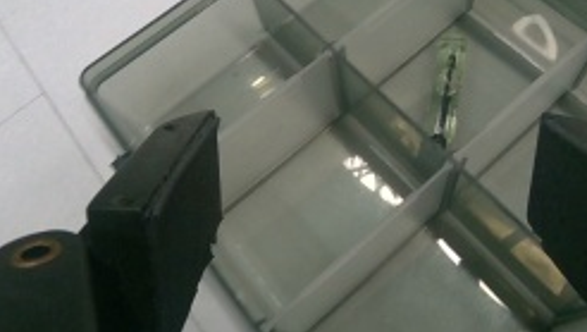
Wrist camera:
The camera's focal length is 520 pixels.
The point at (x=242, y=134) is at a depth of 152 millimetres.
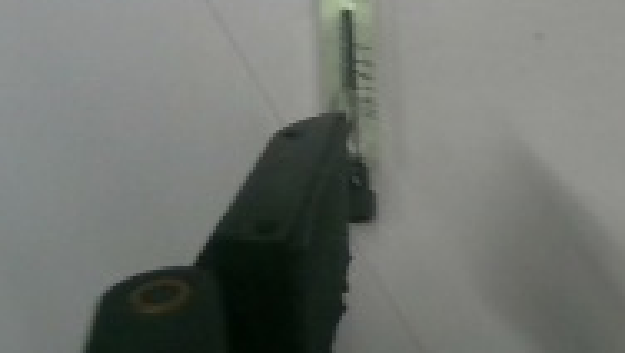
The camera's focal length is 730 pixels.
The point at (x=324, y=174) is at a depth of 85 millimetres.
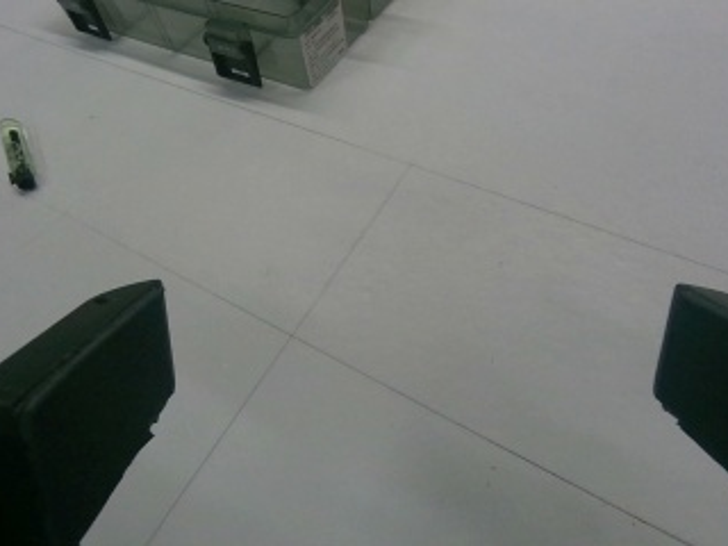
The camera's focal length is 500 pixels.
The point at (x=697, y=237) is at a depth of 184 millimetres.
